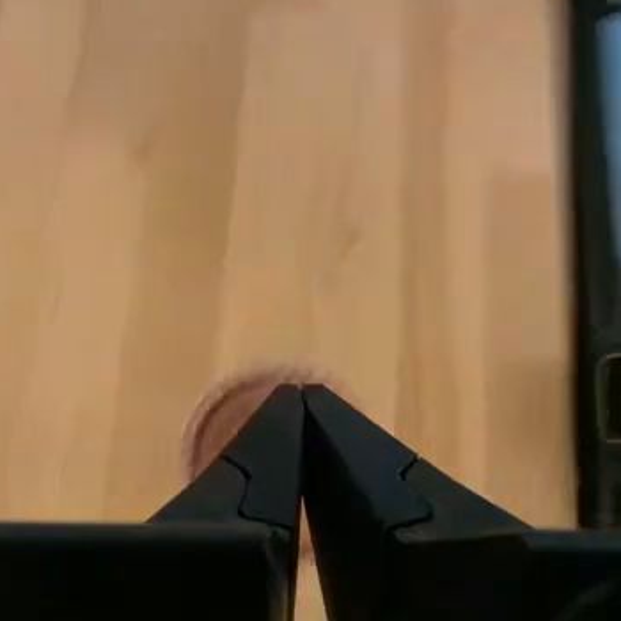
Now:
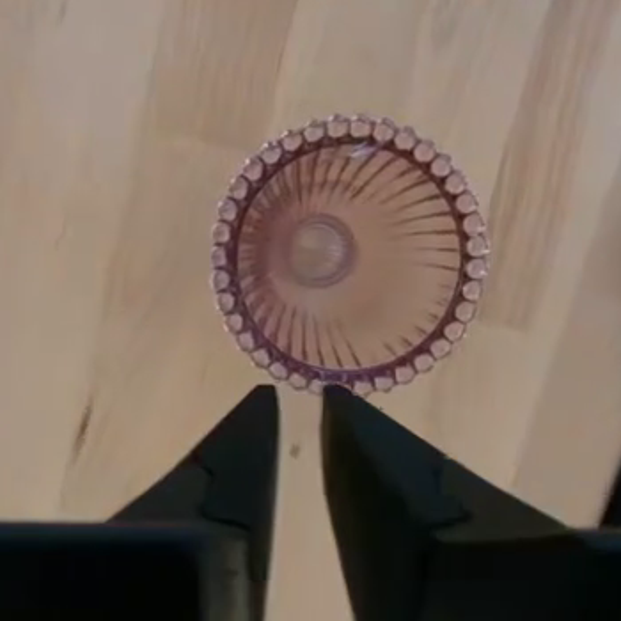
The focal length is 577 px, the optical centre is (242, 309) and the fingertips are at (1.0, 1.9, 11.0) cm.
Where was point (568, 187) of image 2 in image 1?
[454, 379]
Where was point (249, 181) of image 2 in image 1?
[205, 410]
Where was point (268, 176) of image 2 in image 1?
[217, 409]
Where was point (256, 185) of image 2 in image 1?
[209, 414]
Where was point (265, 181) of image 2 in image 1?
[215, 412]
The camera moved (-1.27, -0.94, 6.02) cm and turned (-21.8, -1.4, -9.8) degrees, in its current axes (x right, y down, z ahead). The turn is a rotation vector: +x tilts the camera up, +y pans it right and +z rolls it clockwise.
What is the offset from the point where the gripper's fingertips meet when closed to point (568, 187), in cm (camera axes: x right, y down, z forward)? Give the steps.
Match in image 1: (454, 379)
Lens distortion: small
With the camera's turn undone = (454, 379) rotated by (21.8, 1.4, 9.8) degrees = (477, 194)
Disparity in x = 477 − 568 = -91 px
Pixels from centre = 477 − 242 = 235 px
Depth = (focal length × move right − pixels from centre × move ahead) / disparity = (577 × (-1.27) − 235 × 6.02) / (-91) = (-732.79 − 1414.7) / (-91) = -2147.49 / (-91) = 23.6 cm
Right of the camera = (x − centre x) × depth / focal length = (568 − 242) × 23.6 / 577 = 13.3 cm
Down from the camera = (y − centre y) × depth / focal length = (187 − 309) × 23.6 / 577 = -5.0 cm
From the fingertips = (right, down, depth) − fingertips = (13.3, -5.0, 23.6) − (1.0, 1.9, 11.0) = (12.3, -6.9, 12.6) cm
Between the fingers? no
